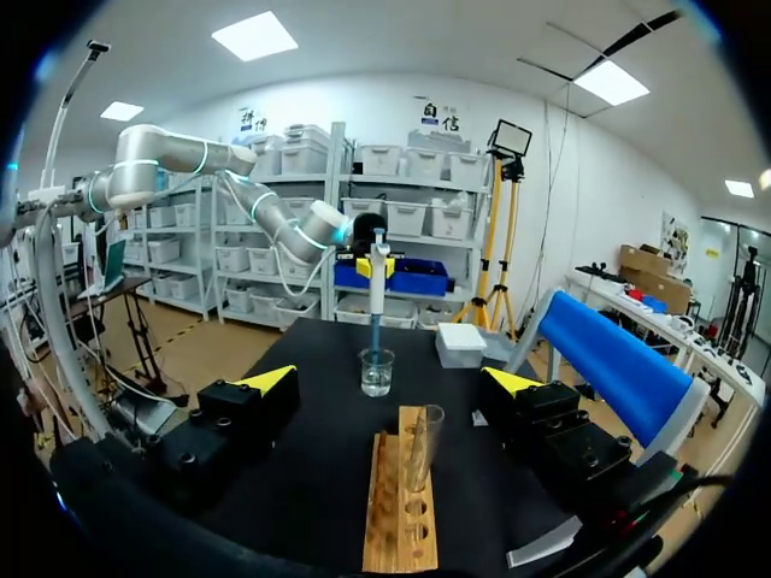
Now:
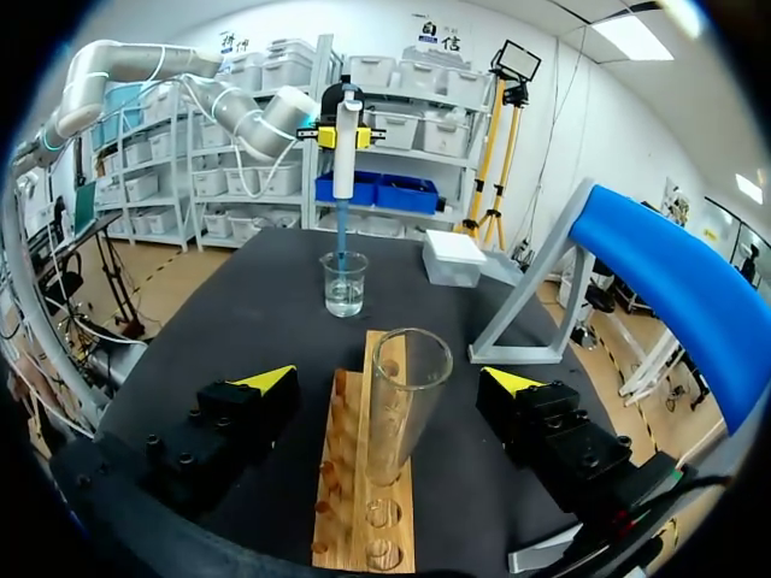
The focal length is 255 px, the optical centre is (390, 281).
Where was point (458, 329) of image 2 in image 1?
[464, 402]
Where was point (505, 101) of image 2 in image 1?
[503, 177]
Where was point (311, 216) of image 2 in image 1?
[330, 299]
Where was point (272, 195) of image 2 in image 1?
[293, 277]
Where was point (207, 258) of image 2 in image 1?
[229, 331]
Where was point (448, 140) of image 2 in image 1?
[454, 224]
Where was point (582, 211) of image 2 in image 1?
[545, 314]
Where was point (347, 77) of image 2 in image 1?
[359, 165]
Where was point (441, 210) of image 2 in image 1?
[451, 290]
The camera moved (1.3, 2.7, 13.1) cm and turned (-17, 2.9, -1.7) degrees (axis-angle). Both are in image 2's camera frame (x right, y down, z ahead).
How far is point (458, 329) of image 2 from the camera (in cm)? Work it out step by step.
Match in image 1: (464, 402)
Lens distortion: too large to triangulate
Estimated depth ≈ 38.6 cm
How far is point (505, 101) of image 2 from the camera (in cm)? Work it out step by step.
Match in image 1: (503, 177)
Lens distortion: too large to triangulate
Estimated depth ≈ 144.1 cm
